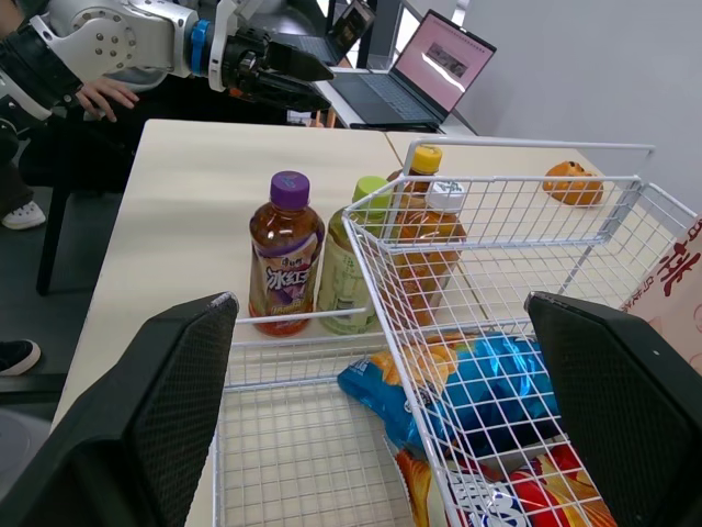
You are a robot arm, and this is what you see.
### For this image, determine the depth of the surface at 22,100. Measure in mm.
About 358 mm

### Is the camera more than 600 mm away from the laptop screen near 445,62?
Yep

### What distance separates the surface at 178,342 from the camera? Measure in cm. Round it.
About 7 cm

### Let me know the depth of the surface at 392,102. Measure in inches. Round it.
About 46 in

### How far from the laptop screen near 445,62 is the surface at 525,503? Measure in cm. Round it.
About 116 cm

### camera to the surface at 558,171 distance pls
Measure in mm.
About 645 mm

